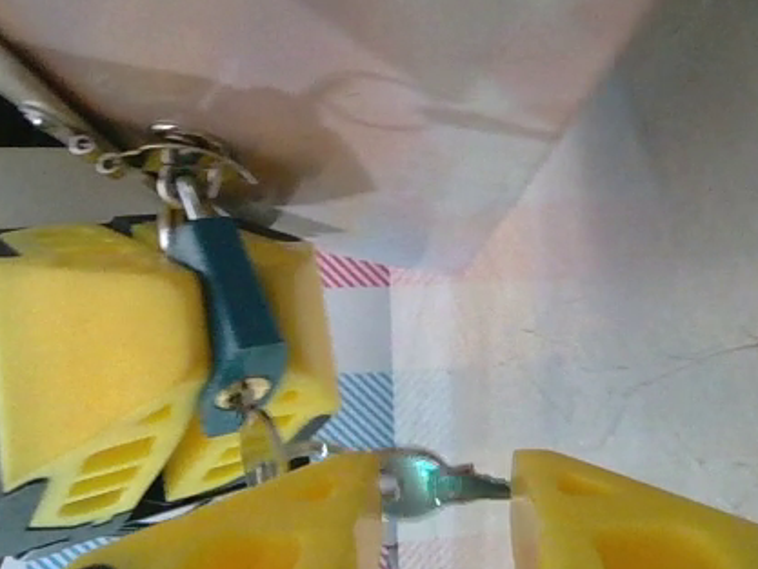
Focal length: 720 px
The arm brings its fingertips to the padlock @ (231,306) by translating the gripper 2.9 cm to the left, 1.7 cm up and 1.6 cm forward.
